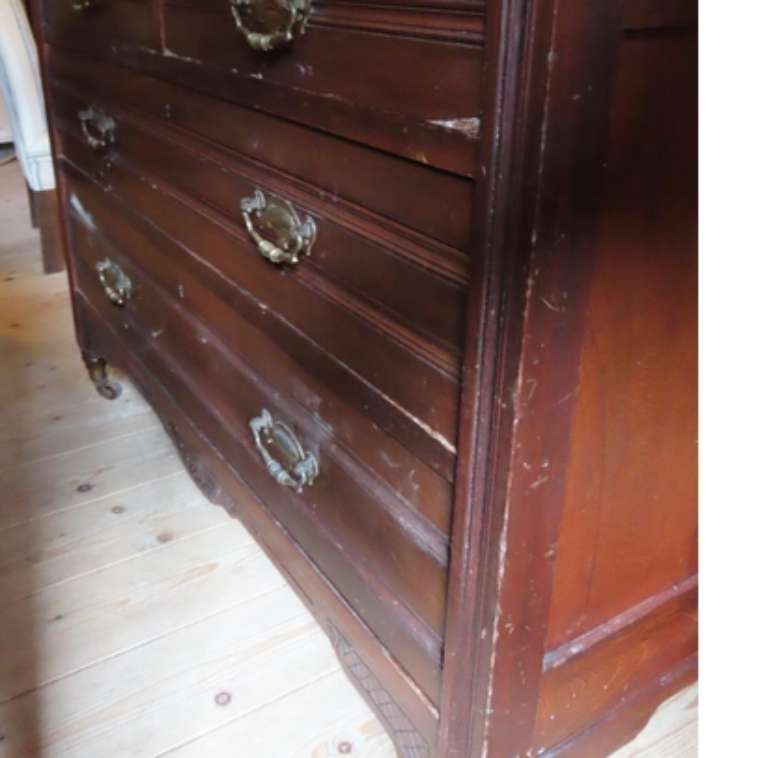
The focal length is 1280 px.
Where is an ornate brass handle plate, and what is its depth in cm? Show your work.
Pixel: (269, 14)
Edges: (232, 12), (308, 14)
Span in pixels = √((308 − 232)² + (14 − 12)²) = 76 px
Physical span ≈ 8.1 cm
Depth = focal length × physical span ÷ span in pixels = 1280 × 8.1 ÷ 76 = 136.4 cm
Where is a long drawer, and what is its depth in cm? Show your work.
Pixel: (241, 394)
Edges: (66, 178), (439, 659)
Span in pixels = √((439 − 66)² + (659 − 178)²) = 609 px
Physical span ≈ 75.4 cm
Depth = focal length × physical span ÷ span in pixels = 1280 × 75.4 ÷ 609 = 158.5 cm
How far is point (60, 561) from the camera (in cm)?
193.2
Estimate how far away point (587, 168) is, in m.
1.16
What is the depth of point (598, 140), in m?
1.16
